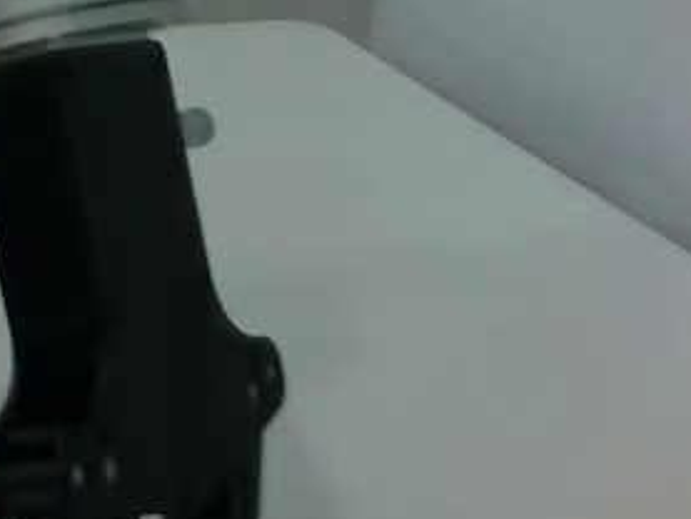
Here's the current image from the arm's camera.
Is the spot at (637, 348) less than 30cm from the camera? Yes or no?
no

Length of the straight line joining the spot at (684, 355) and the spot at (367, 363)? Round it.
Measured in 3D, the distance from the spot at (684, 355) to the spot at (367, 363) is 12cm.

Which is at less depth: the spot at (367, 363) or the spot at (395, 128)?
Between the spot at (367, 363) and the spot at (395, 128), the one closer to the camera is the spot at (367, 363).

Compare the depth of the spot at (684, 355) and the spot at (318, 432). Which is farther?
As for the spot at (684, 355) and the spot at (318, 432), the farther away is the spot at (684, 355).

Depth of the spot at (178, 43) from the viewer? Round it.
The scene depth at the spot at (178, 43) is 84cm.

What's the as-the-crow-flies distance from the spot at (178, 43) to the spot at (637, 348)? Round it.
A string stretched from the spot at (178, 43) to the spot at (637, 348) would measure 36cm.

